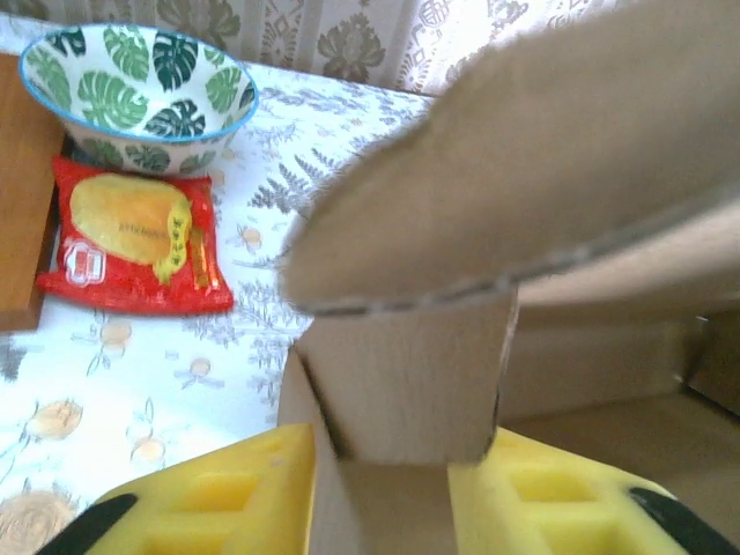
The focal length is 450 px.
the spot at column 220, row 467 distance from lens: 7.2 centimeters
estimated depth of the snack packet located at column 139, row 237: 22.4 centimeters
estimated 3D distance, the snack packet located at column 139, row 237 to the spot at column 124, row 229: 0.8 centimeters
